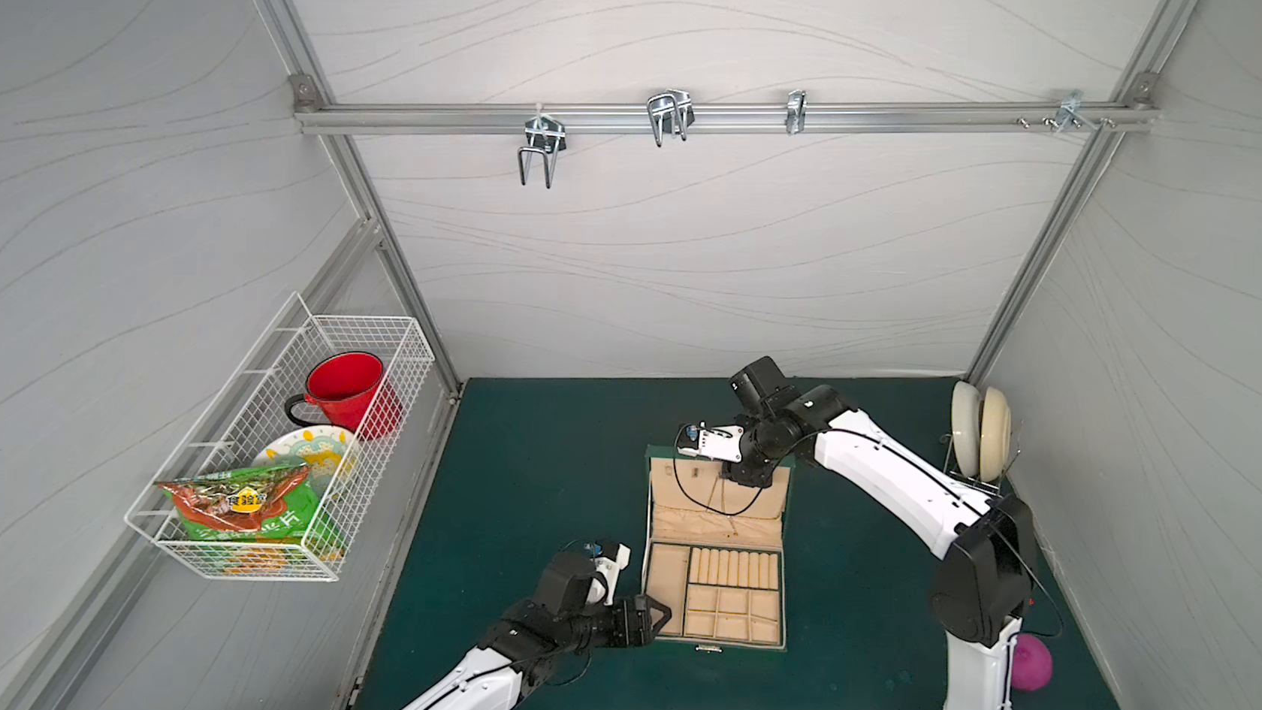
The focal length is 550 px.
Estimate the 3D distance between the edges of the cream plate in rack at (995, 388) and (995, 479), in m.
0.163
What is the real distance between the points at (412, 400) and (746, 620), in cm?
58.3
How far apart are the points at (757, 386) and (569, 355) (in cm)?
62.9
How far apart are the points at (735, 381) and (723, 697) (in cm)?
47.1
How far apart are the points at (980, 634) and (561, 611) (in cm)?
45.2
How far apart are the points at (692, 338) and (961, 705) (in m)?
0.825
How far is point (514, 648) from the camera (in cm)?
61.0
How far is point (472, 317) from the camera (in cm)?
112.6
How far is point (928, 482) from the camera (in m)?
0.547
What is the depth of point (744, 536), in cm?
92.4
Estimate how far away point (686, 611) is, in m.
0.843
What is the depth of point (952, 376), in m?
1.280
